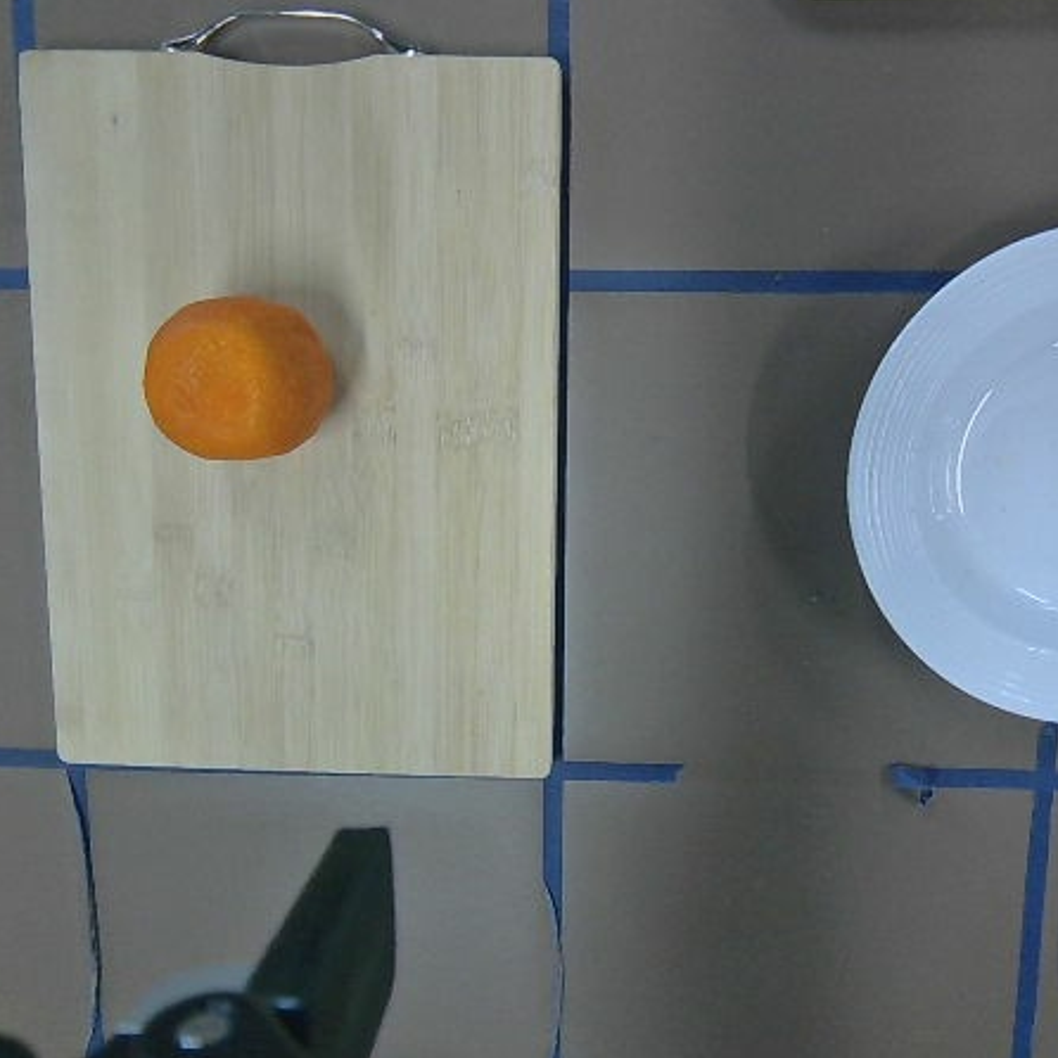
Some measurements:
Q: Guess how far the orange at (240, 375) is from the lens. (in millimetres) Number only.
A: 441
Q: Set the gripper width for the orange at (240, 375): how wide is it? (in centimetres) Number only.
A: 8.0
